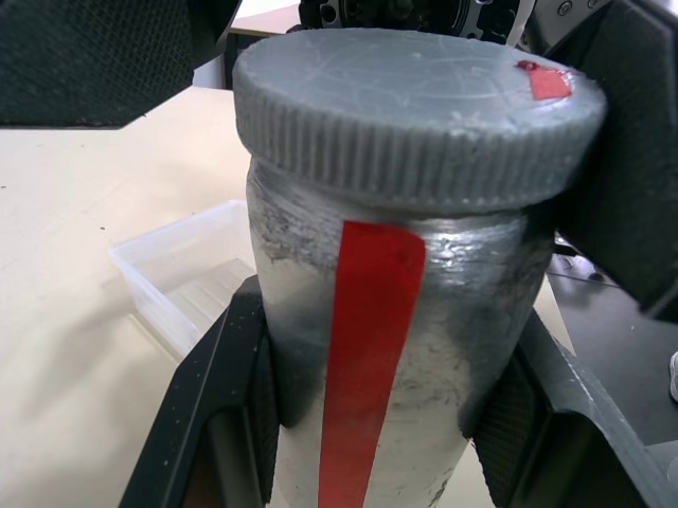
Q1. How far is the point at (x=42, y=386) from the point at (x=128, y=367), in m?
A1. 0.037 metres

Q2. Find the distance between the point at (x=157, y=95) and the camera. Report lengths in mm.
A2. 63 millimetres

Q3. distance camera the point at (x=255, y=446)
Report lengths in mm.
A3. 64 millimetres

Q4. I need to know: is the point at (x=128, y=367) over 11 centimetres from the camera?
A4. Yes

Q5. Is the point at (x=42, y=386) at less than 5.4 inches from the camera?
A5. No

